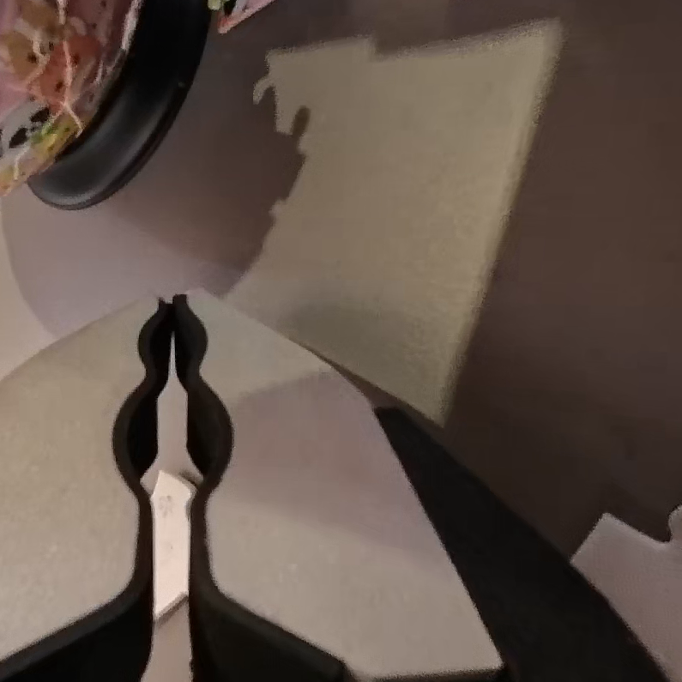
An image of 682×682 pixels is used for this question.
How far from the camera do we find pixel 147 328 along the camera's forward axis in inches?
4.26

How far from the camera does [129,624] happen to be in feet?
0.216

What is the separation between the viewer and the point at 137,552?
71 millimetres

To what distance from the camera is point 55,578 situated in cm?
6.6

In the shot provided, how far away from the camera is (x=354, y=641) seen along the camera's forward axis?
0.221 feet

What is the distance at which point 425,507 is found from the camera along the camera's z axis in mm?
84
